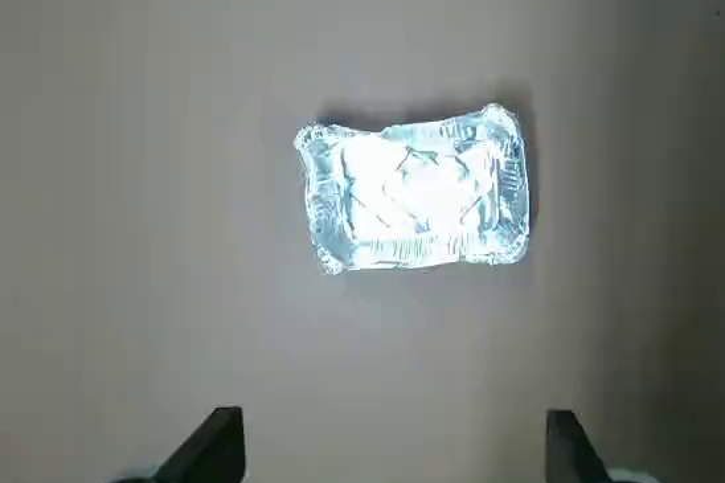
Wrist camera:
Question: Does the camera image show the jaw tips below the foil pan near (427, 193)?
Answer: Yes.

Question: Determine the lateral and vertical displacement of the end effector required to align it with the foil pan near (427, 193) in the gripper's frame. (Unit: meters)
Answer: Aligning the claw with the foil pan near (427, 193) in the gripper's own frame takes 0.004 m to the right and 0.061 m up.

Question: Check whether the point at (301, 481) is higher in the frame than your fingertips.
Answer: No.

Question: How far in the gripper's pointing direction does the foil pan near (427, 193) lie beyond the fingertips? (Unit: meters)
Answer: Counting only the direction the gripper points, the foil pan near (427, 193) is ahead of the jaw tips by 0.401 m.

